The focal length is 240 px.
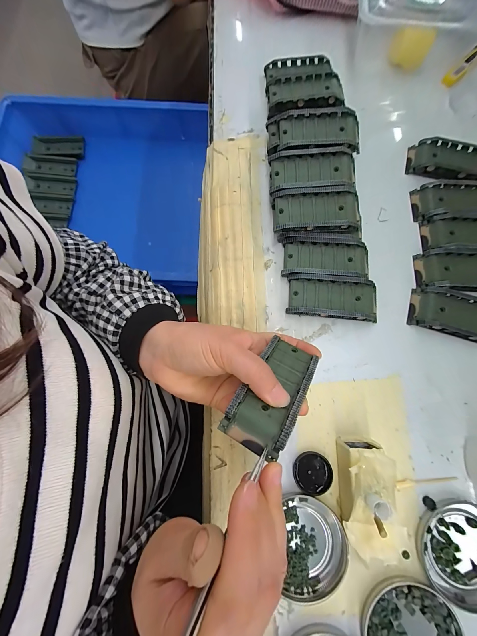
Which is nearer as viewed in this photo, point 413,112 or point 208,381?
point 208,381

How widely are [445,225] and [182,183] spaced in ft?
1.62

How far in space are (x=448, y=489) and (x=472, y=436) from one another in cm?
5.6

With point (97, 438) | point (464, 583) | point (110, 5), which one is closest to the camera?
point (97, 438)

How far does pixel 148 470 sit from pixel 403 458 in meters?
0.25

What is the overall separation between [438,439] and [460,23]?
0.49 m

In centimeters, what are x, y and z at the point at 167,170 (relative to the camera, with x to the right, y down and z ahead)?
(-16.0, -33.4, 54.6)

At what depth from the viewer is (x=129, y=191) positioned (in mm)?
564

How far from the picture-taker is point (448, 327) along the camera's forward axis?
0.24 m

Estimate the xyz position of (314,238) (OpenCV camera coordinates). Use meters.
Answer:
(0.085, -0.089, 0.271)

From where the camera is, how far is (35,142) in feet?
1.68

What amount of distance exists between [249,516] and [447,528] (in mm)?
226

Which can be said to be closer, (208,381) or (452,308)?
(208,381)

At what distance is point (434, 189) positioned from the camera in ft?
0.93

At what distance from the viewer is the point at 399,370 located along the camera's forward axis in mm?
253

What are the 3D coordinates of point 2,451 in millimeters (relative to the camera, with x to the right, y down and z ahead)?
(-125, 71, 128)

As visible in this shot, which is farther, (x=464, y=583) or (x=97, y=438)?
(x=464, y=583)

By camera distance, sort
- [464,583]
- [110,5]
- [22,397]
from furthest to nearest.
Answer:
1. [110,5]
2. [464,583]
3. [22,397]

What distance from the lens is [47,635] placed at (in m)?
0.13

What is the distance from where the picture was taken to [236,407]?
0.535 ft

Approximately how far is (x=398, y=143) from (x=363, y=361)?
0.956ft

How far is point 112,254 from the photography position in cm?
28.8

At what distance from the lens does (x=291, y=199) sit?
269 mm
